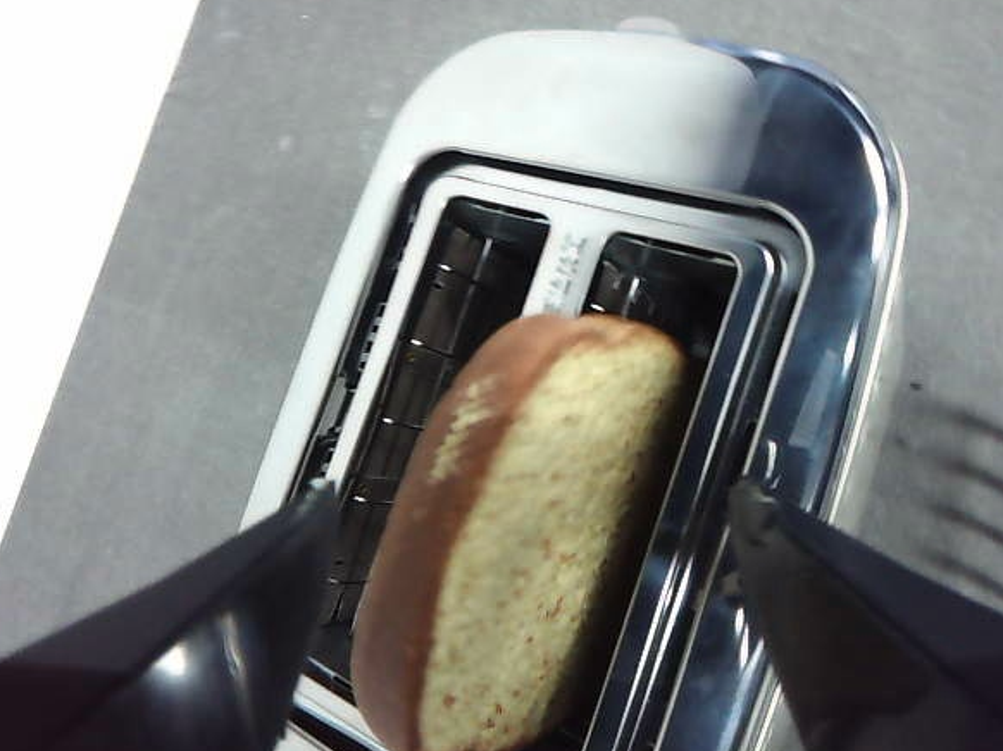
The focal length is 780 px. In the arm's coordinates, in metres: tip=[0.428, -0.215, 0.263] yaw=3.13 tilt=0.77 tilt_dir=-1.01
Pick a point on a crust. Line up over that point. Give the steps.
Crust: at (392, 646)
Going straight down, the gripper lands at: (658, 520)
Error right in the image ≈ -0.042 m
Error up in the image ≈ -0.025 m
Image right, in the arm's axes = (cos(yaw), sin(yaw)) = (cos(3.13), sin(3.13)) = (-1.000, 0.012)
Image up, in the arm's axes = (-sin(yaw), cos(yaw)) = (-0.012, -1.000)
Move = error right × image right + error up × image up = -0.042 × (-1.000, 0.012) + (-0.025) × (-0.012, -1.000) = (0.042, 0.024) m
Goal = tip + move = (0.428, -0.215) + (0.042, 0.024) = (0.470, -0.191) m
Distance to move = √(0.042² + 0.024²) = 0.048 m
Lined up to begin with (within 0.02 m)? 0.048 ≥ 0.02, so no
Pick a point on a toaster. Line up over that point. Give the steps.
Toaster: at (702, 190)
Going straight down, the gripper lands at: (658, 520)
Error right in the image ≈ 0.017 m
Error up in the image ≈ 0.080 m
Image right, in the arm's axes = (cos(yaw), sin(yaw)) = (cos(3.13), sin(3.13)) = (-1.000, 0.012)
Image up, in the arm's axes = (-sin(yaw), cos(yaw)) = (-0.012, -1.000)
Move = error right × image right + error up × image up = 0.017 × (-1.000, 0.012) + 0.080 × (-0.012, -1.000) = (-0.018, -0.080) m
Goal = tip + move = (0.428, -0.215) + (-0.018, -0.080) = (0.410, -0.295) m
Distance to move = √((-0.018)² + (-0.080)²) = 0.082 m
Lined up to begin with (within 0.02 m)? 0.082 ≥ 0.02, so no
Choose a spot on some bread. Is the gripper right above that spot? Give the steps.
Bread: at (533, 483)
Going straight down, the gripper lands at: (658, 520)
Error right in the image ≈ -0.017 m
Error up in the image ≈ 0.007 m
Image right, in the arm's axes = (cos(yaw), sin(yaw)) = (cos(3.13), sin(3.13)) = (-1.000, 0.012)
Image up, in the arm's axes = (-sin(yaw), cos(yaw)) = (-0.012, -1.000)
Move = error right × image right + error up × image up = -0.017 × (-1.000, 0.012) + 0.007 × (-0.012, -1.000) = (0.017, -0.007) m
Goal = tip + move = (0.428, -0.215) + (0.017, -0.007) = (0.445, -0.222) m
Distance to move = √(0.017² + (-0.007)²) = 0.018 m
Lined up (within 0.02 m)? 0.018 < 0.02, so yes
